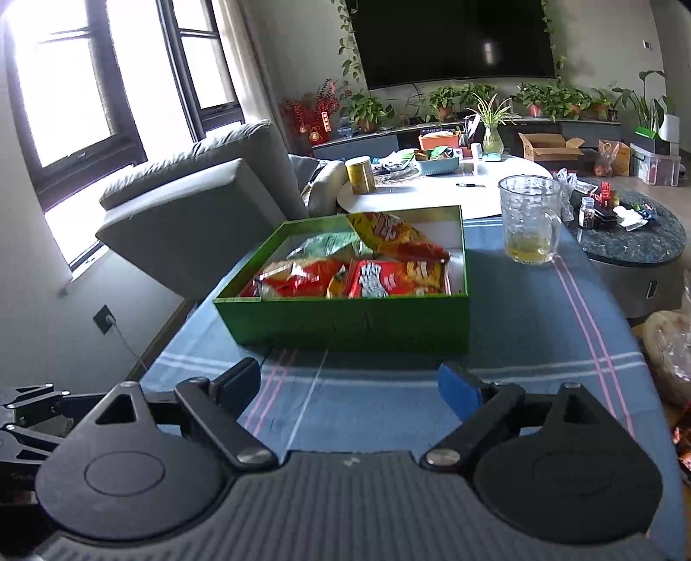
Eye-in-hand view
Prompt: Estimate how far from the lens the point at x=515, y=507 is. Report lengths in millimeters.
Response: 38 mm

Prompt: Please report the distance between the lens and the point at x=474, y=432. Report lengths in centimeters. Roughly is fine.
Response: 6 cm

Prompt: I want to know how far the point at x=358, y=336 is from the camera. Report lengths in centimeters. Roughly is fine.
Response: 31 cm

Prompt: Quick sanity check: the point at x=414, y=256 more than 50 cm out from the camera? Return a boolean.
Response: false

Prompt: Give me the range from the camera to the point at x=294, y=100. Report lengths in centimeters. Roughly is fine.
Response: 232 cm

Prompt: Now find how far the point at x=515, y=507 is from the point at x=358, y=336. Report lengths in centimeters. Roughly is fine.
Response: 27 cm

